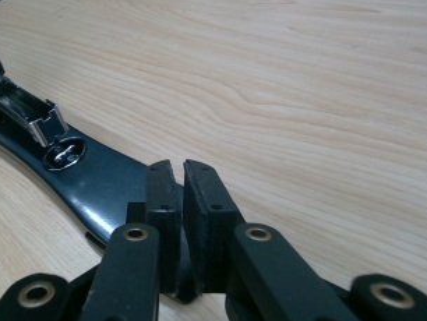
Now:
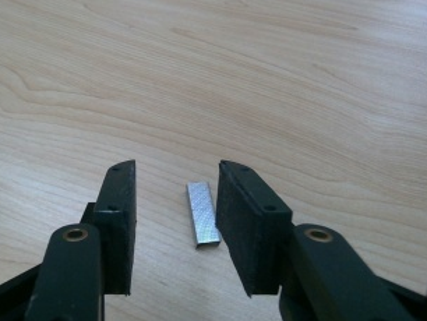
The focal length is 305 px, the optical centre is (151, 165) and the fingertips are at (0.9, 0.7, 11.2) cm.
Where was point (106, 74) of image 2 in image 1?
[341, 92]
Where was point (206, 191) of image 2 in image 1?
out of view
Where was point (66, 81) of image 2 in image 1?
[291, 97]
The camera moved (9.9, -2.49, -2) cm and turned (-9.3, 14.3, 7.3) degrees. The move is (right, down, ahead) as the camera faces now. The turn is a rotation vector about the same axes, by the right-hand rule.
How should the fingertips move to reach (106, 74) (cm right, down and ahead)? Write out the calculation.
Same point in image 1: (341, 92)
Lens distortion: small
Corrected for the turn = (341, 92) rotated by (9.3, -14.3, -7.3) degrees = (242, 30)
Parallax in x = 242 - 106 = 136 px
Pixels from centre = 242 - 151 = 91 px
Depth = (focal length * move right - pixels from centre * move ahead) / parallax = (305 * 9.9 - 91 * (-2)) / 136 = (3019.5 - (-182)) / 136 = 3201.5 / 136 = 23.5 cm
Right of the camera = (x - centre x) * depth / focal length = (106 - 151) * 23.5 / 305 = -3.5 cm
Down from the camera = (y - centre y) * depth / focal length = (74 - 165) * 23.5 / 305 = -7.0 cm
From the fingertips = (right, down, depth) - fingertips = (-3.5, -7.0, 23.5) - (0.9, 0.7, 11.2) = (-4.4, -7.7, 12.3) cm
If I closed now, would that point be between the fingertips? no
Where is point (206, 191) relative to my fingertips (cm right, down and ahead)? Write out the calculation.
Same point in image 1: out of view, so can't triangulate
Estimated depth ≈ 16.8 cm
Right of the camera = (x - centre x) * depth / focal length = (206 - 151) * 16.8 / 305 = 3.0 cm
Down from the camera = (y - centre y) * depth / focal length = (191 - 165) * 16.8 / 305 = 1.4 cm
From the fingertips = (right, down, depth) - fingertips = (3.0, 1.4, 16.8) - (0.9, 0.7, 11.2) = (2.1, 0.7, 5.6) cm
If I closed now, would that point be between the fingertips? no
